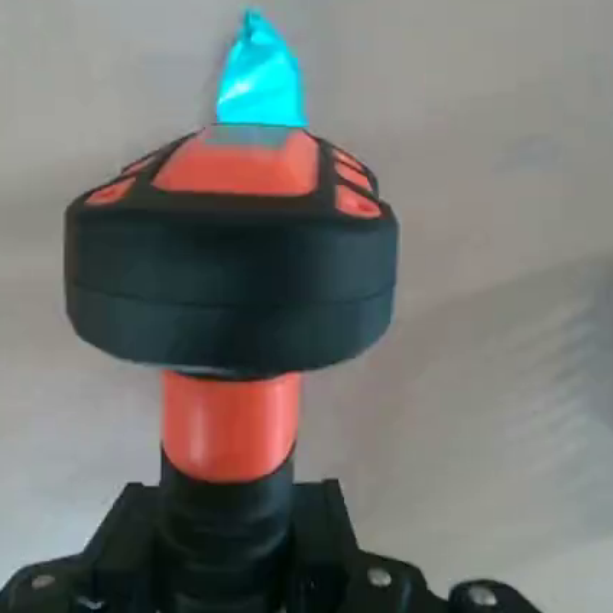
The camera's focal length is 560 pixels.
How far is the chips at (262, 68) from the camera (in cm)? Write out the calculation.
True size: about 3.1 cm
Edge pixels: (223, 68), (299, 68)
Apparent size = 299 - 223 = 76 px
Depth = focal length * true size / apparent size = 560 * 3.1 / 76 = 22.8 cm
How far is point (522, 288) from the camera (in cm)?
34.7
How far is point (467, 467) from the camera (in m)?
0.398
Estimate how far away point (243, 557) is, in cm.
10.8
